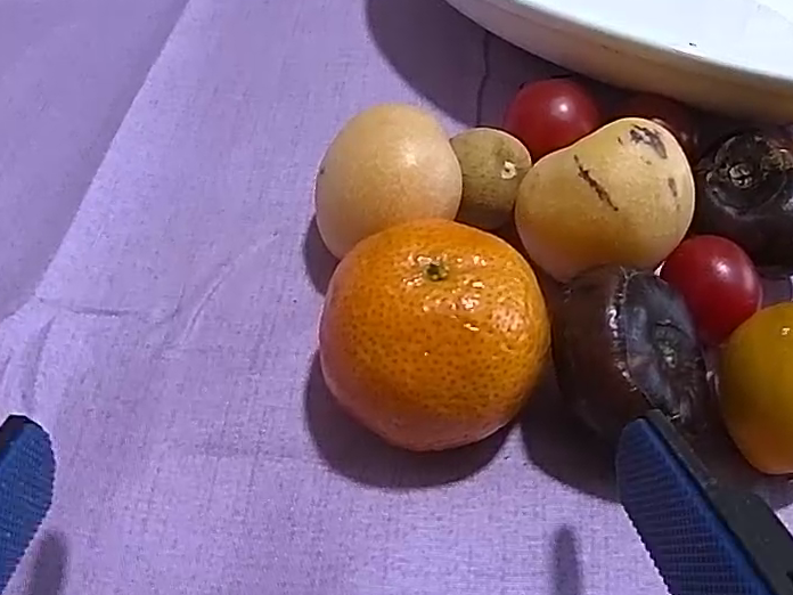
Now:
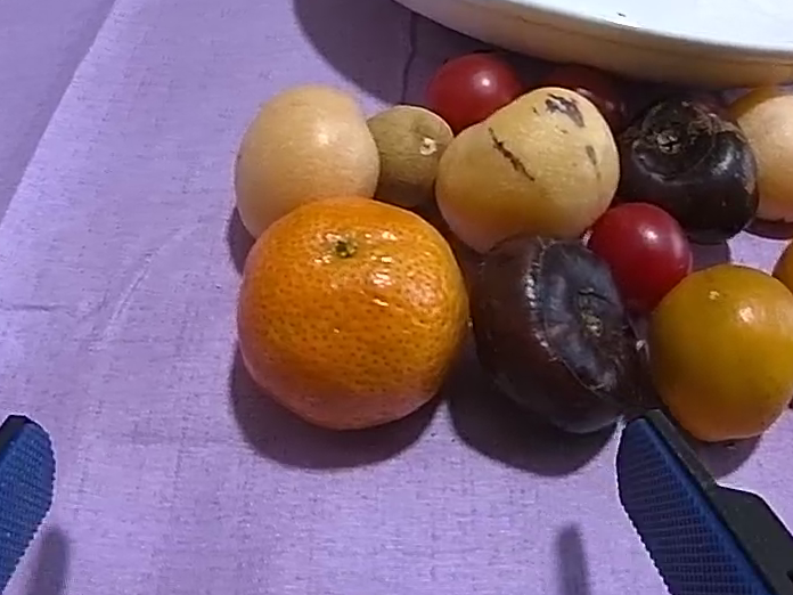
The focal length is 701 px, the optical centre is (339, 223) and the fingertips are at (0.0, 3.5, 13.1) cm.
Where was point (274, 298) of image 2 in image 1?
[365, 318]
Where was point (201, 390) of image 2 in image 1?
[276, 404]
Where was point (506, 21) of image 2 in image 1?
[582, 46]
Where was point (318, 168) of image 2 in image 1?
[405, 188]
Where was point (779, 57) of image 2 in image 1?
out of view
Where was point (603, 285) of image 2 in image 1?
[678, 317]
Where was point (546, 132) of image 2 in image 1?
[630, 163]
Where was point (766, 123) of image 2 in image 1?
out of view
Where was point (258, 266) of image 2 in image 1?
[347, 284]
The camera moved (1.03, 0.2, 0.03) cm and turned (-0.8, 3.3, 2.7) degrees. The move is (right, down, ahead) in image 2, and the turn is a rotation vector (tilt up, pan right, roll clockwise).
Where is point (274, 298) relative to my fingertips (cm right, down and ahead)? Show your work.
Match in image 1: (365, 318)
Lens distortion: small
With the camera's turn undone = (365, 318) rotated by (0.8, -3.3, -2.7) degrees = (329, 308)
Disparity in x = 329 − 274 = 55 px
Pixels from centre = 329 − 339 = -10 px
Depth = (focal length × move right − pixels from centre × move ahead) / disparity = (701 × 1.03 − (-10) × 0.03) / 55 = (722.03 − (-0.3)) / 55 = 722.33 / 55 = 13.1 cm
Right of the camera = (x − centre x) × depth / focal length = (274 − 339) × 13.1 / 701 = -1.2 cm
Down from the camera = (y − centre y) × depth / focal length = (298 − 223) × 13.1 / 701 = 1.4 cm
Offset = (right, down, depth) − fingertips = (-1.2, 1.4, 13.1) − (0.0, 3.5, 13.1) = (-1.2, -2.1, 0.0) cm
Between the fingers? no
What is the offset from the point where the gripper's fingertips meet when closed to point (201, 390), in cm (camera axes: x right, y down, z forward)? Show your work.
Match in image 1: (276, 404)
Lens distortion: too large to triangulate
Depth by eye ≈ 15.6 cm
Right of the camera ≈ -3.2 cm
Down from the camera ≈ 3.8 cm
Offset = (right, down, depth) − fingertips = (-3.2, 3.8, 15.6) − (0.0, 3.5, 13.1) = (-3.2, 0.3, 2.5) cm
Between the fingers? no
